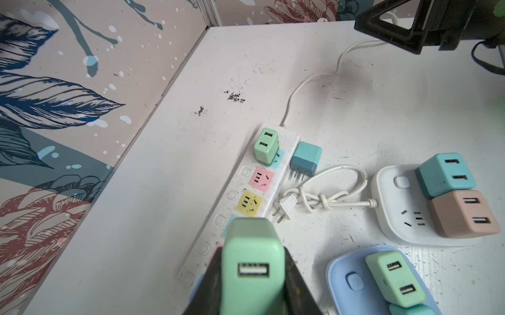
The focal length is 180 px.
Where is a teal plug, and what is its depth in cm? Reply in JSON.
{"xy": [306, 158], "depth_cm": 29.4}
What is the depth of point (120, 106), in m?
0.447
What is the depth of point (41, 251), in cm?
35.9
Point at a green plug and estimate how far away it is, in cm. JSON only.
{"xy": [253, 265], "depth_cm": 7.0}
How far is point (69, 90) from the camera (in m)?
0.358
